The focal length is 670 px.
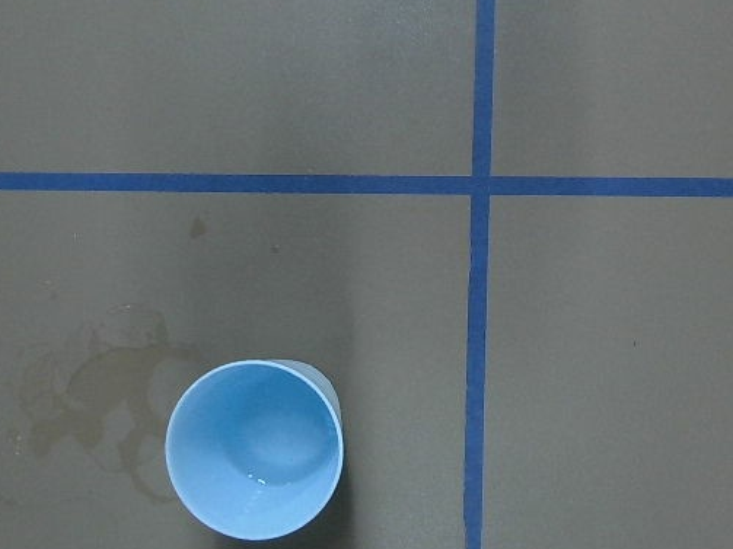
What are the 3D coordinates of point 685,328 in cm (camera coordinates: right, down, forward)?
(16.9, 2.9, 35.7)

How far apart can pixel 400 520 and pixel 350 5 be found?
284mm

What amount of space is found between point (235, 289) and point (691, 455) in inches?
10.28

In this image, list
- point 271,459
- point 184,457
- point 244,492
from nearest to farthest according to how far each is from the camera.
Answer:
point 184,457
point 244,492
point 271,459

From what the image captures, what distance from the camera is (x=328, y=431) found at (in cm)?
35.9

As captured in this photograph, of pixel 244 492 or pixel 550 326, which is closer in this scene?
pixel 244 492

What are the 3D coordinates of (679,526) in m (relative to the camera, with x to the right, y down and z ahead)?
(0.167, 0.134, 0.357)

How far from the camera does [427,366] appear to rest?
1.202 ft

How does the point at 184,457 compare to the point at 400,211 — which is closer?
the point at 184,457

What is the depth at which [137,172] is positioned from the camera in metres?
0.38

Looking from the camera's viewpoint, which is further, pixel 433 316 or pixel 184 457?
pixel 433 316

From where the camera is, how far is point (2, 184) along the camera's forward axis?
1.254ft

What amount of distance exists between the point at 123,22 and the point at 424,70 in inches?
6.76

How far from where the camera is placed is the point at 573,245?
0.36m

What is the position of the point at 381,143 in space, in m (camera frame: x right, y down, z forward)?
(0.008, -0.072, 0.368)

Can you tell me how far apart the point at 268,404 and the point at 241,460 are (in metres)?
0.03

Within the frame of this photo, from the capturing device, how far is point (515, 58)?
0.36 meters

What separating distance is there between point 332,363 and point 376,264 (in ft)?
0.20

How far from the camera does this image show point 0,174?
15.05 inches

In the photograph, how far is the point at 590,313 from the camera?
14.19 inches

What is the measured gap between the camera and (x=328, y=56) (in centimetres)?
37.0

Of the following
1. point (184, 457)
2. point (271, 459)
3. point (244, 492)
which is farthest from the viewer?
point (271, 459)

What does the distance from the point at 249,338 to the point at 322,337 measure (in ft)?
0.13
